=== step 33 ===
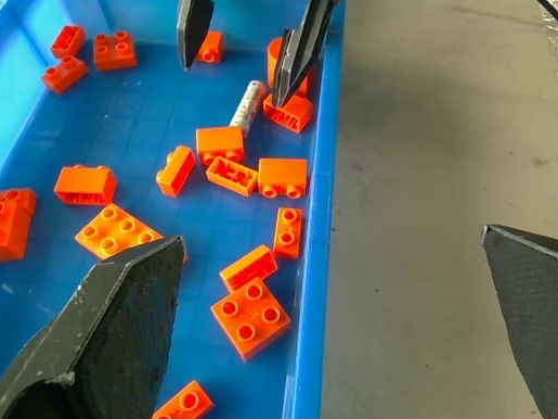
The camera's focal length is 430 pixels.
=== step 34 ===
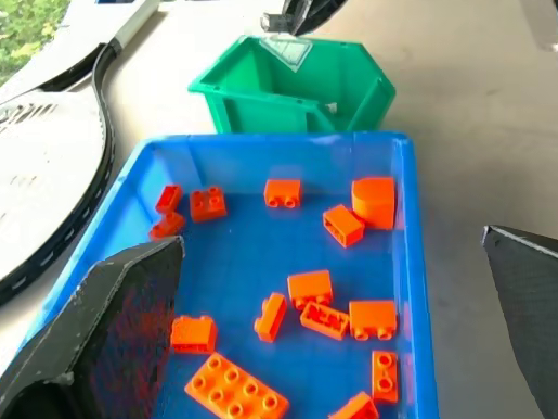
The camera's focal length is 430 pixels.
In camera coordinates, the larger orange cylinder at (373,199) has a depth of 12.6 inches.
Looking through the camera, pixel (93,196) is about 16.0 inches away.
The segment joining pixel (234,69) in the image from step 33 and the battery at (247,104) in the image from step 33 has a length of 2.0 inches.
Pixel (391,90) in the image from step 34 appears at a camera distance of 16.4 inches.
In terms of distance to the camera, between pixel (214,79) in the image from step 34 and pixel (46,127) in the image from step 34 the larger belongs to pixel (46,127) in the image from step 34.
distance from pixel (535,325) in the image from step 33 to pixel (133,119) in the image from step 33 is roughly 11.5 inches
